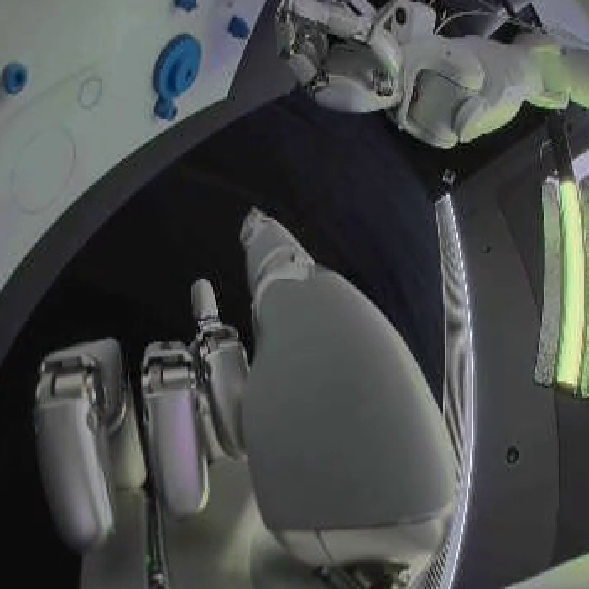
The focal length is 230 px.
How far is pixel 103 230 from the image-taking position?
234 mm

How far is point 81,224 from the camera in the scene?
18.8cm

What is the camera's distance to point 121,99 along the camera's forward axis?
142 mm

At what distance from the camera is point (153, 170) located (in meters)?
0.287

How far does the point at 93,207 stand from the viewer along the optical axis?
19.8 cm

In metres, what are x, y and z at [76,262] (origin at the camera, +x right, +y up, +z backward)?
(-0.277, 0.041, -0.203)

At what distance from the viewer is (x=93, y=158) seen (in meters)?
0.149

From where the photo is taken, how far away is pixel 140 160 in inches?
9.55

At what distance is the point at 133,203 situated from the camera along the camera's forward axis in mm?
273

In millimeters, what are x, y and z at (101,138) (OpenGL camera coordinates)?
(-177, 125, -146)

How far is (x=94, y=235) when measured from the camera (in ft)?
0.732

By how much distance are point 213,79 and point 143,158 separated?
13.5cm

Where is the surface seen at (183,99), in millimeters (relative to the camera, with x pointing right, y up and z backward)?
(-137, 208, -232)
